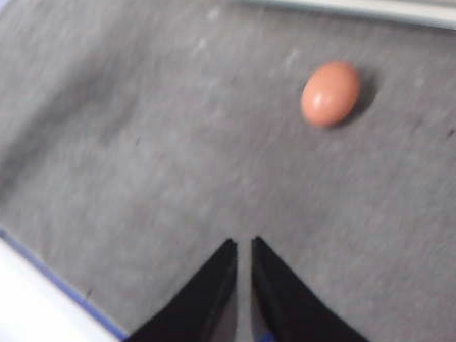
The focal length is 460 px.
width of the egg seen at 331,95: 4.6 centimetres.
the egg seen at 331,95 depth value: 36.4 centimetres.
